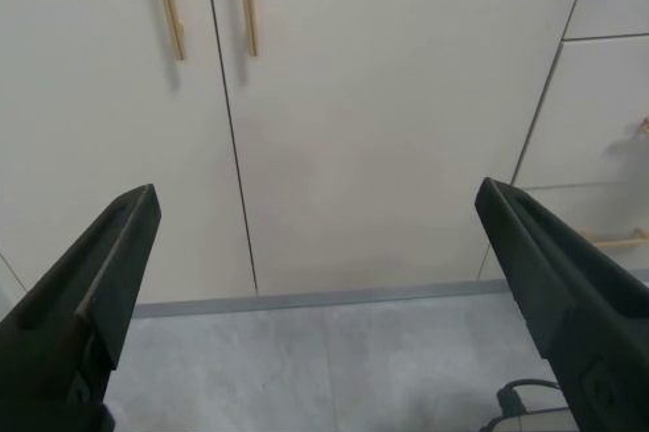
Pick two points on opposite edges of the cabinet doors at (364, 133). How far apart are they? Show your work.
Physical size ≈ 38.8 cm
Edges: (235, 133), (525, 133)
Size in the image = 525 - 235 = 290 px
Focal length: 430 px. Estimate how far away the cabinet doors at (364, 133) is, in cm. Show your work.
Distance = focal length · physical size / size in the image = 430 · 38.8 / 290 = 57.5 cm
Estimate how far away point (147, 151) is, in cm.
55.5
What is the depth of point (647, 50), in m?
0.513
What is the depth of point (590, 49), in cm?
50.7
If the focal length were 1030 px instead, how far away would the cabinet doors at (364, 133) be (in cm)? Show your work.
Distance = focal length · physical size / size in the image = 1030 · 38.8 / 290 = 137.8 cm
